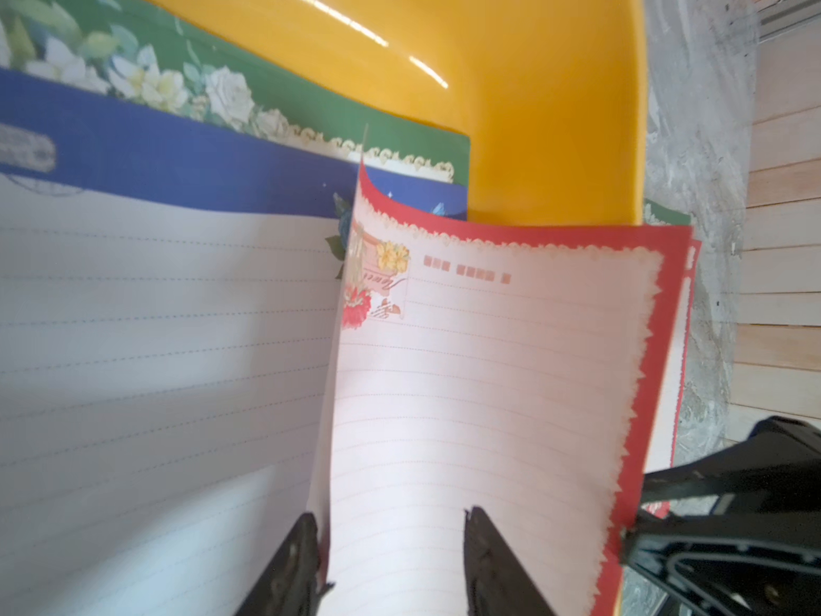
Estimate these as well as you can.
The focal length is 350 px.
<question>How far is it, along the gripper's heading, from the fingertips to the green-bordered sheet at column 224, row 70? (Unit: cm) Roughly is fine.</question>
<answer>5 cm along the approach axis.</answer>
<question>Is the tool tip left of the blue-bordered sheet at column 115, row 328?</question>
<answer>No</answer>
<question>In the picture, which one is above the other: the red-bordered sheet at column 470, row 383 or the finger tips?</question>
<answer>In the picture, the red-bordered sheet at column 470, row 383 is above the finger tips.</answer>
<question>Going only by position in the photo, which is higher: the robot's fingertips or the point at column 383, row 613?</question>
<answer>The robot's fingertips are higher in the photo.</answer>
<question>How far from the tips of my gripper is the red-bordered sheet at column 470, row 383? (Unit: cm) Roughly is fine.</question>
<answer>Looks like 7 cm.</answer>
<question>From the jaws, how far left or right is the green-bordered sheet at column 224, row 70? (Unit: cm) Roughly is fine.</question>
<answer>5 cm left or so.</answer>
